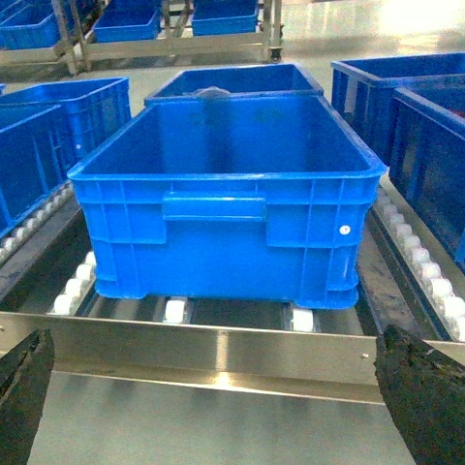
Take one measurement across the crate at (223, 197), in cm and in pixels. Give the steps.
Real size ≈ 29.9 cm
Endpoints: (75, 189), (370, 205)
Size in the image = √((370 − 75)² + (205 − 189)²) = 295 px
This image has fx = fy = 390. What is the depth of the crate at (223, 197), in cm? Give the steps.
Depth = focal length × real size ÷ size in the image = 390 × 29.9 ÷ 295 = 39.5 cm
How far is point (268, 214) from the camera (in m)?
0.391
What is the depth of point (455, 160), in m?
0.499
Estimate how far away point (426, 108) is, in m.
0.566
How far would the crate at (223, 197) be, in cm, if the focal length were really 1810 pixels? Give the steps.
Depth = focal length × real size ÷ size in the image = 1810 × 29.9 ÷ 295 = 183.5 cm
